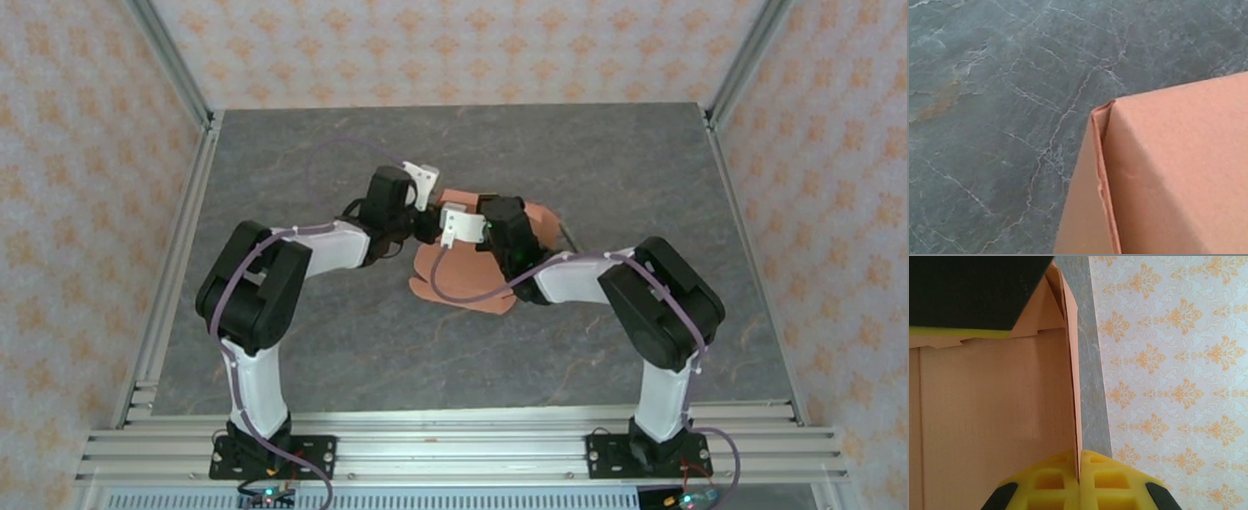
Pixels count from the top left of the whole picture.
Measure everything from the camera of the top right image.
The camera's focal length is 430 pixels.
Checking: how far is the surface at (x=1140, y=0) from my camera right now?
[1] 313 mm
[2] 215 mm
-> [2] 215 mm
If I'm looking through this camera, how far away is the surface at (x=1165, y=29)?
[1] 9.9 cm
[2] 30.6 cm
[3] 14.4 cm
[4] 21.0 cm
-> [4] 21.0 cm
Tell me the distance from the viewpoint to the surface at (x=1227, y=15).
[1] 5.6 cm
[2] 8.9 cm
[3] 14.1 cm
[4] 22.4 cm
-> [4] 22.4 cm
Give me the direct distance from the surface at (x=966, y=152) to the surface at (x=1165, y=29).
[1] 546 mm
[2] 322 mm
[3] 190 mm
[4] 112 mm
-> [4] 112 mm
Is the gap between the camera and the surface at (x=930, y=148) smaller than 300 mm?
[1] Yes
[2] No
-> [1] Yes
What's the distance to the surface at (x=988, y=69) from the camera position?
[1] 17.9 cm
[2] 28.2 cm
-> [1] 17.9 cm
